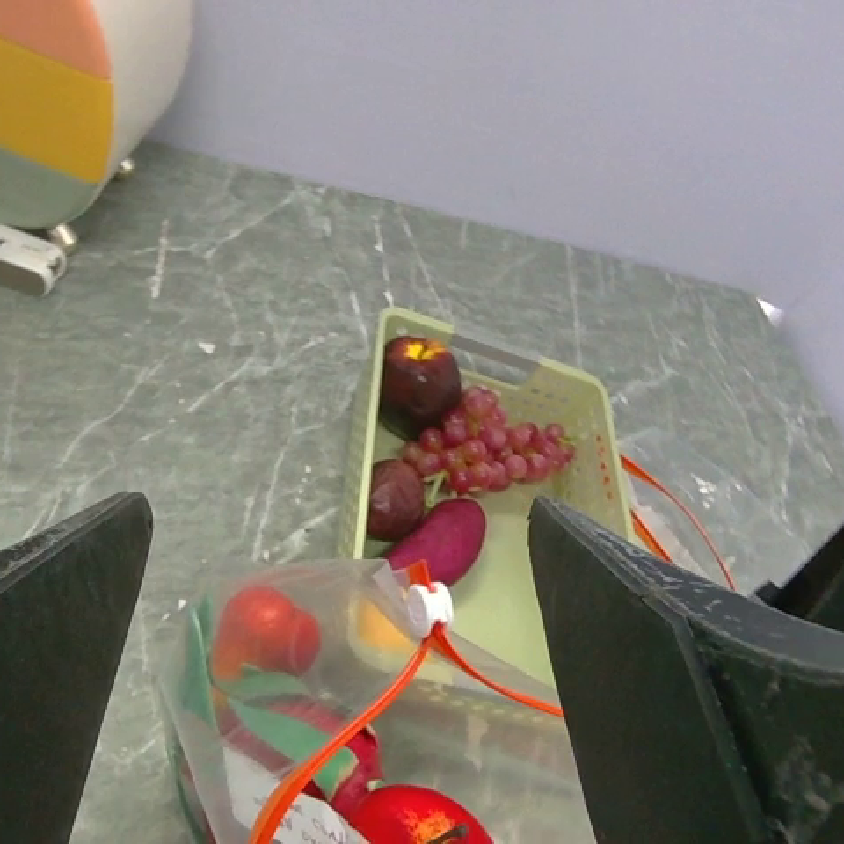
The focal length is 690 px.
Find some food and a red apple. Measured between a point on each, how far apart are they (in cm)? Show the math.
Food: pixel (396, 505), depth ~ 48.0 cm
Red apple: pixel (396, 813), depth ~ 28.5 cm
Gap across the image ~ 10.7 cm
Depth gap = 48.0 - 28.5 = 19.5 cm
Total distance = sqrt(gap across the image**2 + depth gap**2) = sqrt(10.7**2 + 19.5**2) = 22.2 cm
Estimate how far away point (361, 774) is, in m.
0.314
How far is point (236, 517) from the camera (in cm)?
48.8
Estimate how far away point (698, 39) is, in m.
0.668
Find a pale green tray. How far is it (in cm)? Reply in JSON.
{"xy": [498, 619], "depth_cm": 51.1}
